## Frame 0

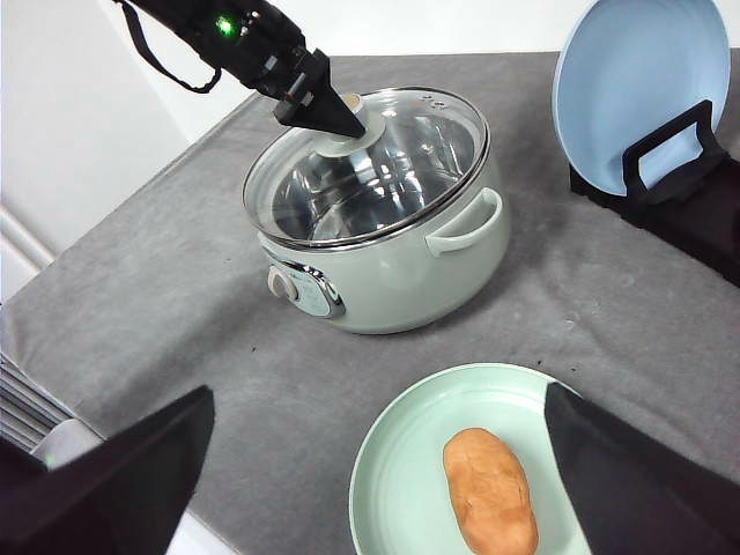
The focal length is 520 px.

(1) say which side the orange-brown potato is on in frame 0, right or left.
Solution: right
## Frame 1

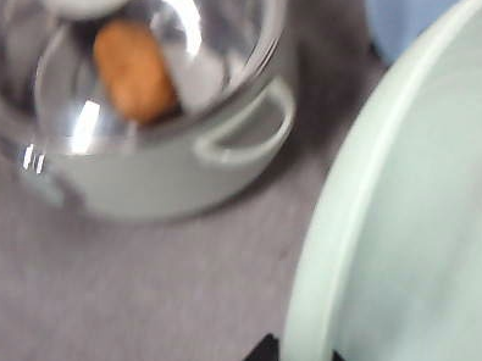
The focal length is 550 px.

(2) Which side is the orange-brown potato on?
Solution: left
